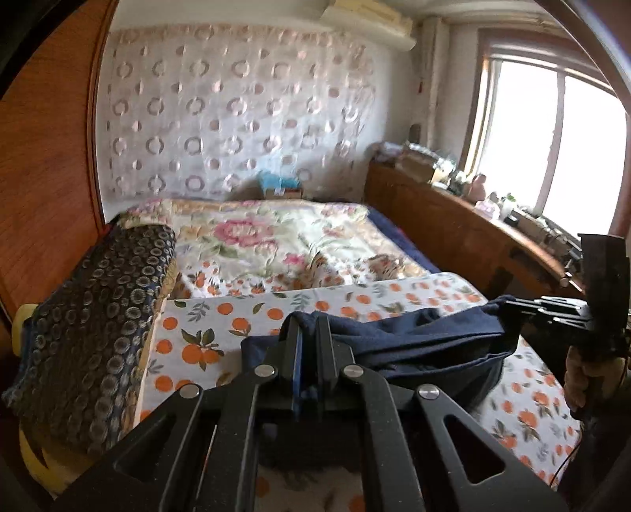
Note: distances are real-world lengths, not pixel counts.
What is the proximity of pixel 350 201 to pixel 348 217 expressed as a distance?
989 mm

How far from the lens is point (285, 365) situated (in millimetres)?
77

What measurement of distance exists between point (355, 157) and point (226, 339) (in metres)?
2.100

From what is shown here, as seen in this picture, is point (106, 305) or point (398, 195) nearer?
point (106, 305)

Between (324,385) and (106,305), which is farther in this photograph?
(106,305)

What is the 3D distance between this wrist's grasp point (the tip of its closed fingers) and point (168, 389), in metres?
0.162

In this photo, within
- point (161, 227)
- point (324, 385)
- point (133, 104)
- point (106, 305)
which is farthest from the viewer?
point (133, 104)

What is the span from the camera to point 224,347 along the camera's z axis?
0.239 m

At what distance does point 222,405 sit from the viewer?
0.203 feet

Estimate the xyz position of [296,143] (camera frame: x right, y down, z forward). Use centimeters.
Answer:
(-9.2, -99.0, 177.0)

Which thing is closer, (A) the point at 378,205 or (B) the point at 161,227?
(B) the point at 161,227

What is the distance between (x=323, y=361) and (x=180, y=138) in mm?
1909

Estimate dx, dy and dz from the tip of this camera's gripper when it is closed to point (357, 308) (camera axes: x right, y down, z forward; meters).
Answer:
(0.067, 0.020, 0.189)

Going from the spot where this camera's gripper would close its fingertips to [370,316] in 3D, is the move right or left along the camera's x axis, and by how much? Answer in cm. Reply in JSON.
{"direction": "right", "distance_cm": 8.3}

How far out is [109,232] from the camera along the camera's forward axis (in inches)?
32.22

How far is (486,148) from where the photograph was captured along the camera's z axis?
1.416 m

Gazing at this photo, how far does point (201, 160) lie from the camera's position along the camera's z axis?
1.581 meters

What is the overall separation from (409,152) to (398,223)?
23.13 inches

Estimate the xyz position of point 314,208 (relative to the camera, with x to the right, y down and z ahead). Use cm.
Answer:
(3.2, -33.1, 134.1)

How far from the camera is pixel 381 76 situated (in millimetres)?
1589

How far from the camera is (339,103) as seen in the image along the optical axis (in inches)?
65.10

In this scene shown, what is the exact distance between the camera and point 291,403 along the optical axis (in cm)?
6.5

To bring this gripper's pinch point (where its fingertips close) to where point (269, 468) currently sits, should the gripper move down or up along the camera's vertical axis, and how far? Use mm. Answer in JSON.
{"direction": "down", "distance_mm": 123}

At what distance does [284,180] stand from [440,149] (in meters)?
1.389

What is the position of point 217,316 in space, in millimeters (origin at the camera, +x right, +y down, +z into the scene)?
(-107, 58, 272)

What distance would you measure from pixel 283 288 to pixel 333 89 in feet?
5.694

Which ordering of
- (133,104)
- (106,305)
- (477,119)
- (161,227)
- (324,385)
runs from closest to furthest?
(324,385)
(106,305)
(161,227)
(133,104)
(477,119)
